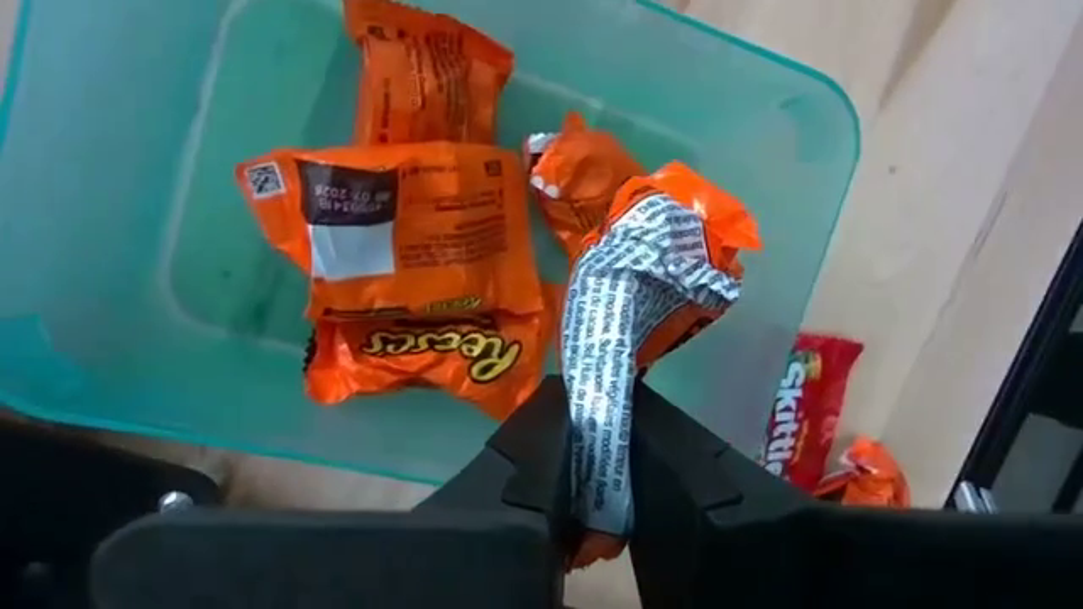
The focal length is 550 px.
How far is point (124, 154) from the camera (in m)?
0.162
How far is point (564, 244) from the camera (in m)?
0.168
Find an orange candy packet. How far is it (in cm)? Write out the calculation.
Pixel: (584, 163)
Edges: (542, 209), (606, 132)
Apparent size = √((606 − 542)² + (209 − 132)²) = 100 px
Actual size ≈ 2.8 cm
Depth = focal length × actual size ÷ apparent size = 550 × 2.8 ÷ 100 = 15.4 cm
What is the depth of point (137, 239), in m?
0.166
